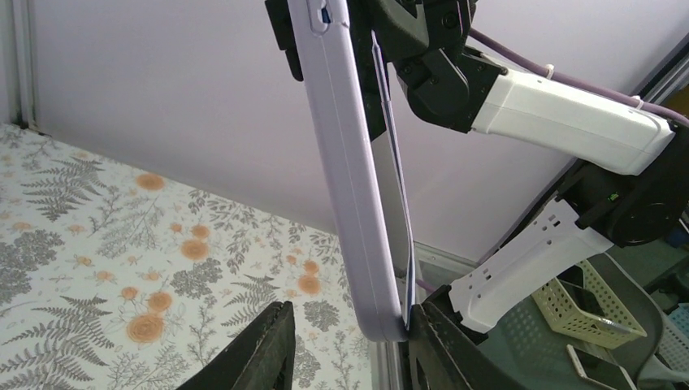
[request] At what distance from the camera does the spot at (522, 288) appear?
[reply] 16.6 inches
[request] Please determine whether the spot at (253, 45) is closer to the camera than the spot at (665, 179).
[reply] nope
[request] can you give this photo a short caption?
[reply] a white and black robot arm reaching over a surface with a fern and flower pattern.
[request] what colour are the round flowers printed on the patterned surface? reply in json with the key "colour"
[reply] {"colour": "orange"}
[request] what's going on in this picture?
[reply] a robot arm with white and black segments is over a pale botanical-print surface beside a plain light panel, with a basket and some phone-like devices off to the right.
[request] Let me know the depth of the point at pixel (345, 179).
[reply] 3.2 inches
